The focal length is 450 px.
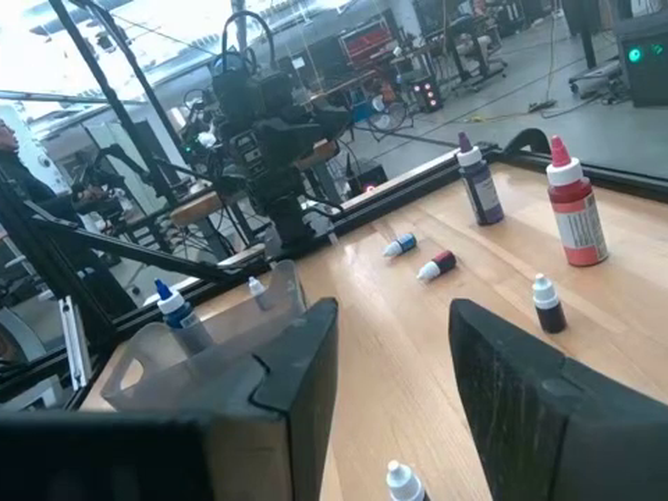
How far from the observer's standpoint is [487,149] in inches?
30.30

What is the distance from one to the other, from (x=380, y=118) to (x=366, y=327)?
4135mm

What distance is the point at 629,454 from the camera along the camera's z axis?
46 millimetres

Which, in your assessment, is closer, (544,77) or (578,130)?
(578,130)

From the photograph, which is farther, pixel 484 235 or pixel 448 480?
pixel 484 235

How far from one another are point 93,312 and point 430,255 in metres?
0.559

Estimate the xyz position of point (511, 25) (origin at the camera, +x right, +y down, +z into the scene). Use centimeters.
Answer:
(183.2, -231.6, 451.5)

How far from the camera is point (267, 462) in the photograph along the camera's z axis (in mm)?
49

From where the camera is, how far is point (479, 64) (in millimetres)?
4421

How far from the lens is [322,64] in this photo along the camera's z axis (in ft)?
13.192

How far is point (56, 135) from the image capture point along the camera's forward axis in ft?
11.434

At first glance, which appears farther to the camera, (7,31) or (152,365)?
(7,31)

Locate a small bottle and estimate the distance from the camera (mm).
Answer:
(546,302), 331 mm

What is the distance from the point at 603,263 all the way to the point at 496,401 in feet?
1.216

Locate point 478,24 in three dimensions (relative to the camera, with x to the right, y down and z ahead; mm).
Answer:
(1428, -2235, 4354)

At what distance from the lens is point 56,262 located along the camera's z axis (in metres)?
0.722

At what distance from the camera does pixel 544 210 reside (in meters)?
0.522

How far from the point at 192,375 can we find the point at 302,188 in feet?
1.335
